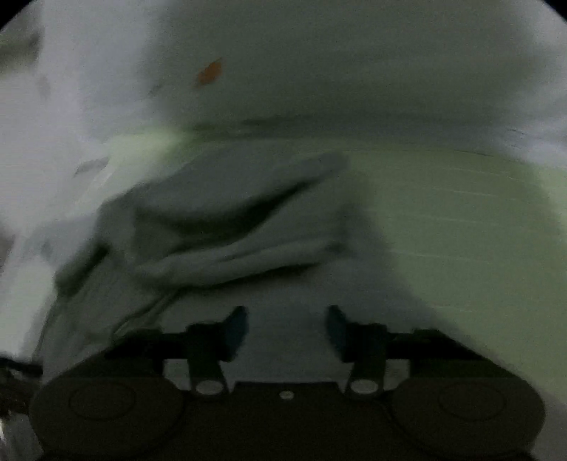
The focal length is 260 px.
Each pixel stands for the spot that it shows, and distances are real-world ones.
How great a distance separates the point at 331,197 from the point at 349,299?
8.8cm

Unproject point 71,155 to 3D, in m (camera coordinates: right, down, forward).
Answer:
(-0.622, -0.265, 0.523)

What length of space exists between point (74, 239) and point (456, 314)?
0.503 metres

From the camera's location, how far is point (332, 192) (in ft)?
0.723

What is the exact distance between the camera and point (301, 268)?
19.0 cm

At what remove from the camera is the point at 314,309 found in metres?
0.167

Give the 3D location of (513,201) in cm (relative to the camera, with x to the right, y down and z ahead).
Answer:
(23.1, -4.8, 20.0)

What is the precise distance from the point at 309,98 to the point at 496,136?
263 millimetres

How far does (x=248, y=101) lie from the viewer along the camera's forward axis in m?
0.326

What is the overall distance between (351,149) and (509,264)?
222 millimetres

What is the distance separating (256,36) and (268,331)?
1.002ft

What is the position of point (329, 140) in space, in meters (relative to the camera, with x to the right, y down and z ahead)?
(0.051, -0.143, 0.328)

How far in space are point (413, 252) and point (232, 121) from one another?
324 mm

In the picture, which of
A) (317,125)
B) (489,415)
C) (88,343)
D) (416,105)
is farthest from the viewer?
(317,125)

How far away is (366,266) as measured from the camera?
0.192 metres

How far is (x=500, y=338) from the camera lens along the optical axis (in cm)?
12.9

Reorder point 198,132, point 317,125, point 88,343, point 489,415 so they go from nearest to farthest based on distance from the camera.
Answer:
point 489,415 < point 88,343 < point 317,125 < point 198,132

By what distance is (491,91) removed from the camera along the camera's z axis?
204mm

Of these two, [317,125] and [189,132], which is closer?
[317,125]

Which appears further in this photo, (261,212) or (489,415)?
(261,212)

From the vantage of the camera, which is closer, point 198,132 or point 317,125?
point 317,125

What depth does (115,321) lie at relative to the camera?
0.193 m

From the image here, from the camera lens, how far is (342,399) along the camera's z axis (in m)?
0.053
